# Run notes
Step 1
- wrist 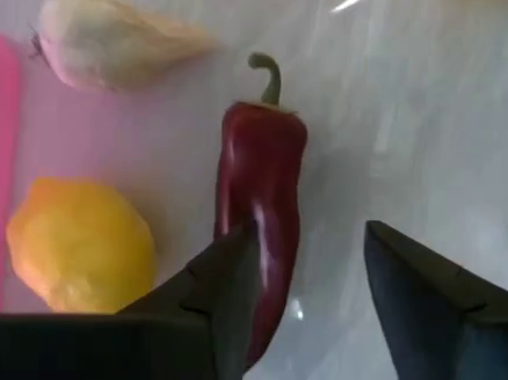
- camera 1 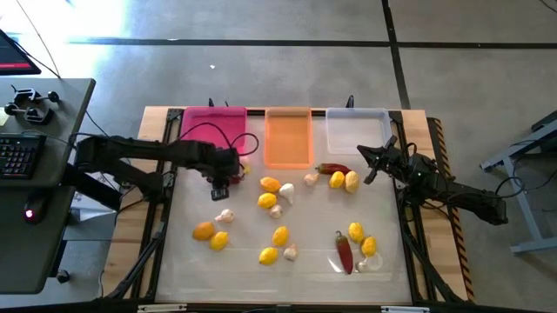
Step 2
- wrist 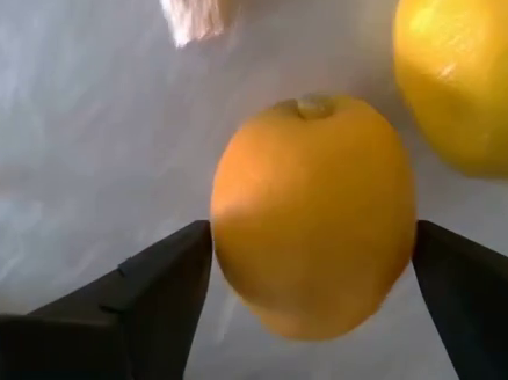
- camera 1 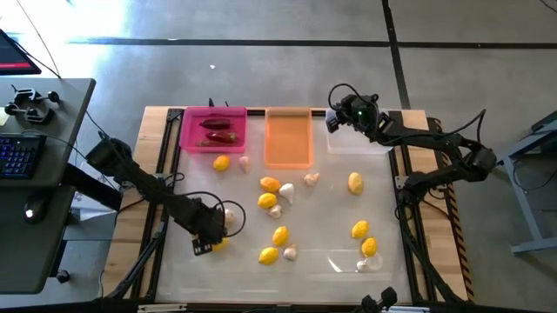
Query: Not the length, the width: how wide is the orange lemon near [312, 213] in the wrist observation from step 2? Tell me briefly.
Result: Maybe 0.051 m.
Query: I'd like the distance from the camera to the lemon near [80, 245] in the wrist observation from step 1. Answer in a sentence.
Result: I'd estimate 0.136 m.
